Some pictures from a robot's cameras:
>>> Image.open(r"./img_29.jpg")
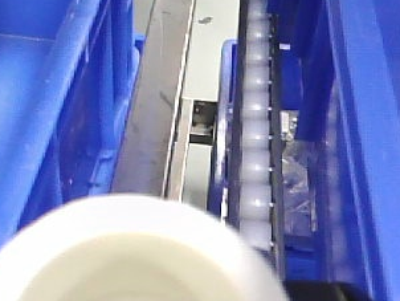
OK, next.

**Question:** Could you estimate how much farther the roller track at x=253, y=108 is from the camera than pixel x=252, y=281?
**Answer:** 47.4 cm.

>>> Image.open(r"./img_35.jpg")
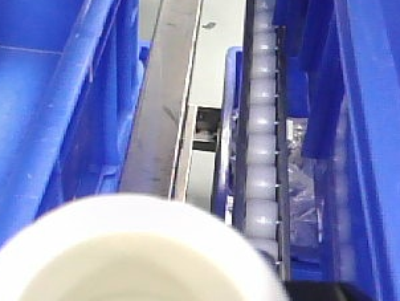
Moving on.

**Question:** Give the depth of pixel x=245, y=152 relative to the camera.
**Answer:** 54.1 cm.

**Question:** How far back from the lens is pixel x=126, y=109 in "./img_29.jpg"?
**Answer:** 49.5 cm.

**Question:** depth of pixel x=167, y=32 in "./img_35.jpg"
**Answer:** 56.0 cm.

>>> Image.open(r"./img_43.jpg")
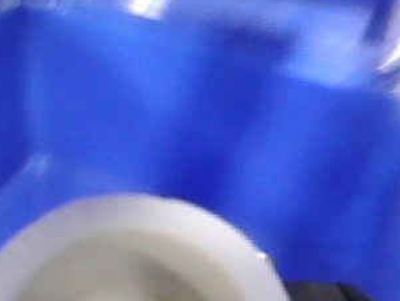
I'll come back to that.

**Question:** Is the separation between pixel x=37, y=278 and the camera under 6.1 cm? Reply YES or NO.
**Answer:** NO.

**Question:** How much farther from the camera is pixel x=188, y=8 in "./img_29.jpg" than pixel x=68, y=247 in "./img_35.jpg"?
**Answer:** 51.0 cm.

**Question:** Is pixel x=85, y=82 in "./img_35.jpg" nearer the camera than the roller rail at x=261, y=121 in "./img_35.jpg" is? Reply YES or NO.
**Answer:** YES.

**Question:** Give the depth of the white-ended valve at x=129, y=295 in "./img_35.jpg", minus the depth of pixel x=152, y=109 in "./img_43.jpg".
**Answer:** -40.0 cm.

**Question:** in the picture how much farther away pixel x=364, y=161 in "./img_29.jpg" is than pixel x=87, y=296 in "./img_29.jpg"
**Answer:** 15.2 cm.

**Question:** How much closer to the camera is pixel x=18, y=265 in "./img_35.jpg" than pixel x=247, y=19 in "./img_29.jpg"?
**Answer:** 55.7 cm.

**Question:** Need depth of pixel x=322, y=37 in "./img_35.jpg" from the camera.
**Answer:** 46.9 cm.

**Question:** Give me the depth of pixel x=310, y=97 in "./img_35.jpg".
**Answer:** 48.6 cm.

